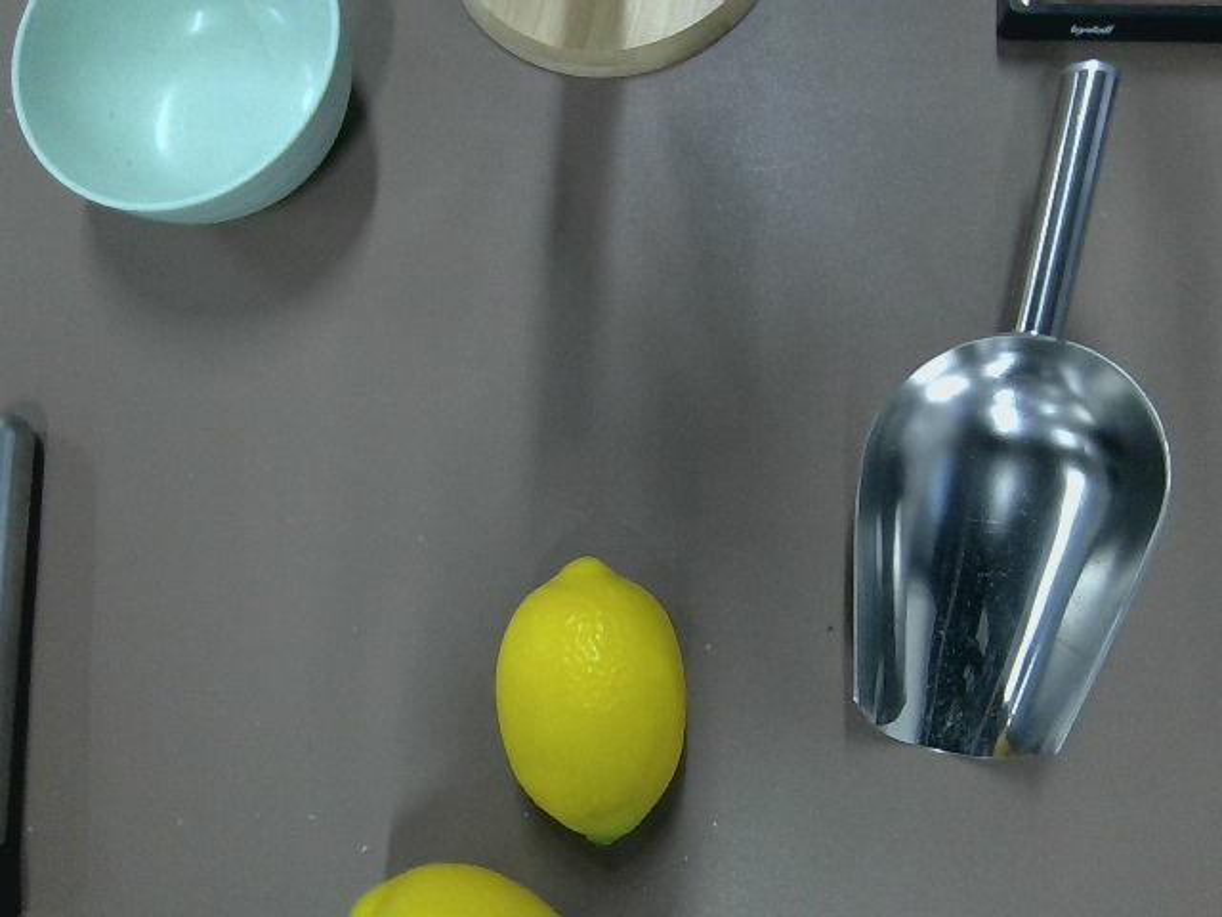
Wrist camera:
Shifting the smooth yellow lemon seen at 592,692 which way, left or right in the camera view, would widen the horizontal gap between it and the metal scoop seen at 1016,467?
left
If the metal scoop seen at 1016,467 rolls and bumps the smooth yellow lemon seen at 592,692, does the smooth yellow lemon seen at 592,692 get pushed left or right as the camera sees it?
left
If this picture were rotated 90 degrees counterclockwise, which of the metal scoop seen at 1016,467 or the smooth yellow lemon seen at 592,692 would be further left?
the metal scoop
